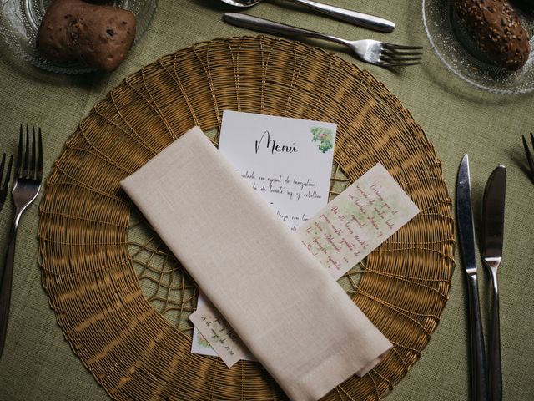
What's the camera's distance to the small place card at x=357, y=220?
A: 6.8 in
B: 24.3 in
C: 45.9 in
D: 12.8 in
B
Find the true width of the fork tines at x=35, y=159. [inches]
0.8 in
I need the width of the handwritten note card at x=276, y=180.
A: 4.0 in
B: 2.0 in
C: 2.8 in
A
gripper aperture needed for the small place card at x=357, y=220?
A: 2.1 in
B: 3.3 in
A
